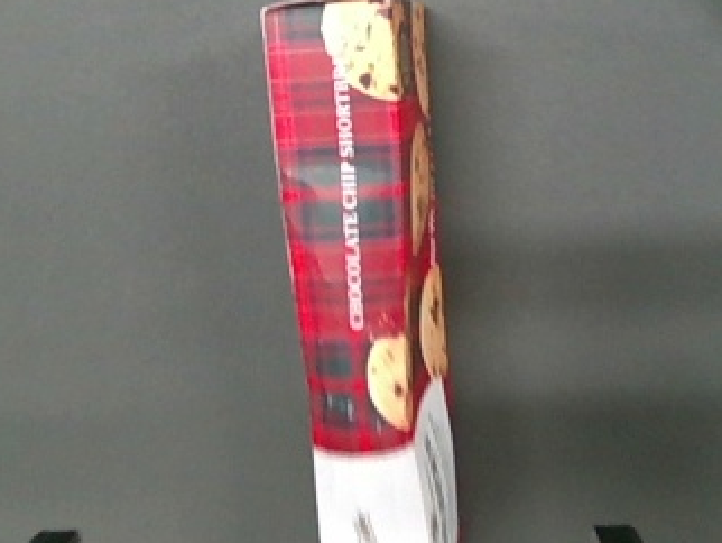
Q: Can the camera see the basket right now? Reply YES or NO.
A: NO
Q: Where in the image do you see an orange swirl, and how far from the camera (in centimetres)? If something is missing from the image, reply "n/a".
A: n/a
